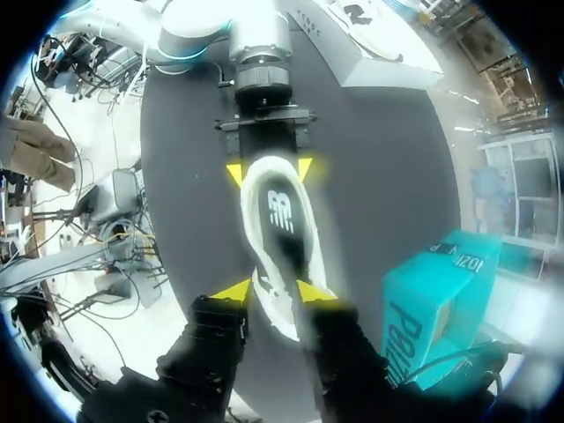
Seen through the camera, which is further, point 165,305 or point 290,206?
point 165,305

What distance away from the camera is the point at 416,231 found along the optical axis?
1.006 feet

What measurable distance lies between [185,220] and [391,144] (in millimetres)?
404

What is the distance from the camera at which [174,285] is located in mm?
288

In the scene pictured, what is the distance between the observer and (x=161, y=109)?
0.882ft

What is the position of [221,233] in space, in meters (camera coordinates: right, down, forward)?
(-0.087, 0.031, 0.287)

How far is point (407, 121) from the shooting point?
295 mm

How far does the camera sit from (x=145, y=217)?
0.884m

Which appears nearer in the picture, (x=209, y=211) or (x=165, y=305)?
(x=209, y=211)

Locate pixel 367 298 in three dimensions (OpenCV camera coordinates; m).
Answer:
(0.180, 0.167, 0.307)

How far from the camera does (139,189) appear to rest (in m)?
0.865

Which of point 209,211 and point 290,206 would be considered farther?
point 209,211

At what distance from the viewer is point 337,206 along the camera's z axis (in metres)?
0.294

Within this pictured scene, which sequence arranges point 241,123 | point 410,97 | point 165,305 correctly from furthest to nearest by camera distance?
point 165,305 → point 410,97 → point 241,123

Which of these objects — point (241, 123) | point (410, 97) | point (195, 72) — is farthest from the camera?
point (410, 97)

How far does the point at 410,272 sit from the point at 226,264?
1.091 ft

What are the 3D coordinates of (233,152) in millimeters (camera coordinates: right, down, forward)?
(-59, -86, 246)

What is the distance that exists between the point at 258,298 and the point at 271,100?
29.9 cm

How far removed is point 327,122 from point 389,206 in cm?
19.0

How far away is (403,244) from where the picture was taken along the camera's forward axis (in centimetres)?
30.6

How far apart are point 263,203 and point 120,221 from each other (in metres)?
1.033

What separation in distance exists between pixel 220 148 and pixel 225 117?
2.25 inches

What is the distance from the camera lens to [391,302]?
278 millimetres
